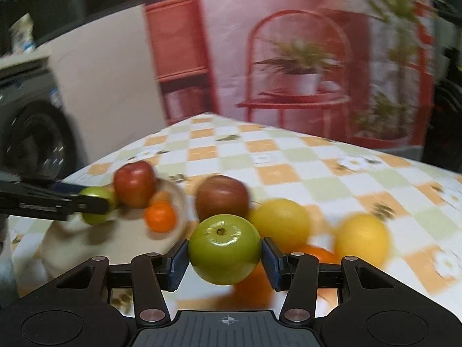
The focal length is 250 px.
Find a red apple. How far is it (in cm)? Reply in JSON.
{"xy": [134, 180], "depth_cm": 28.0}
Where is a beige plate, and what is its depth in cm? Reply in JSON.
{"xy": [124, 236], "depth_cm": 26.8}
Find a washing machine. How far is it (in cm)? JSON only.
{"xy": [28, 138], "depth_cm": 90.6}
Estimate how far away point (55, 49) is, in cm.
92.5
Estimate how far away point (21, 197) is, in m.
0.146
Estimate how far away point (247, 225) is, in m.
0.130
